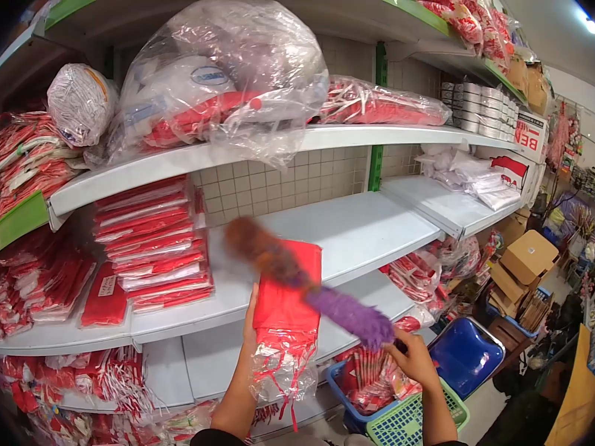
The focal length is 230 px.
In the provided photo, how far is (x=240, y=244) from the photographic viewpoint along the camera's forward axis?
0.384 metres

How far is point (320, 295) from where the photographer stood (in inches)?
14.30

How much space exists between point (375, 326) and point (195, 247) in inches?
13.33

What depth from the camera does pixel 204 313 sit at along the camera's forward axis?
39.5cm

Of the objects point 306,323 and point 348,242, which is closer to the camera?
point 306,323

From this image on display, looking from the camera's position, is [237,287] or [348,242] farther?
[348,242]

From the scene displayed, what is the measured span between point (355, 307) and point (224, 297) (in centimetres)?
25.8

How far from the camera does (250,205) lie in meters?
0.729

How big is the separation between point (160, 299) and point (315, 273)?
0.320 metres

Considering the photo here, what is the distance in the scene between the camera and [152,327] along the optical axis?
0.345 m

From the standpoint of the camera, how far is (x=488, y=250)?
115.4 cm

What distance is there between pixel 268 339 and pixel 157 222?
260mm

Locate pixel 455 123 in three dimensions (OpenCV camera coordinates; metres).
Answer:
(0.730, -0.467, 0.805)

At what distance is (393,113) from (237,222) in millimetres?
380

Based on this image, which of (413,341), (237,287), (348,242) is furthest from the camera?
(348,242)

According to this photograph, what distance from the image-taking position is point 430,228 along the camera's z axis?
0.634 metres

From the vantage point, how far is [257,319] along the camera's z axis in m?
0.351

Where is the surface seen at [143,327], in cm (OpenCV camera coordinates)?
(-30.4, 20.4, 34.1)

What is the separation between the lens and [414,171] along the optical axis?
1.043 meters

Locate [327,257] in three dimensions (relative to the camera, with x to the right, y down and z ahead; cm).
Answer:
(6.9, 8.0, 52.2)

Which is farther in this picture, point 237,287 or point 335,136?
point 237,287

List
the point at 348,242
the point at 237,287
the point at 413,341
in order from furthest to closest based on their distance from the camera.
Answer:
the point at 348,242 > the point at 237,287 > the point at 413,341

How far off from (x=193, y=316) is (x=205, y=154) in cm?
30.7
